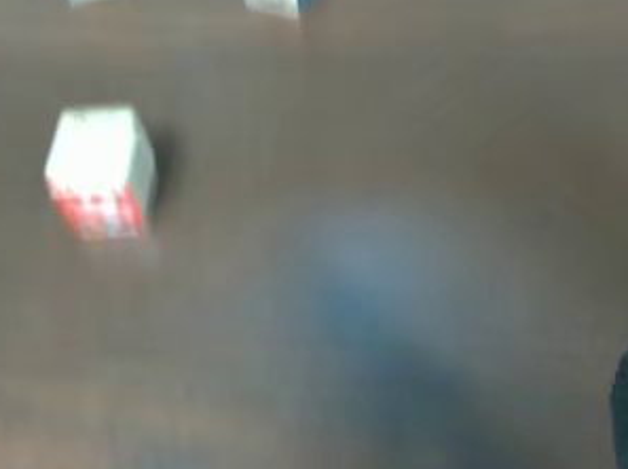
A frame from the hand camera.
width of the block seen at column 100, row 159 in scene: 3.9 cm
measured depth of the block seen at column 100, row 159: 24.5 cm
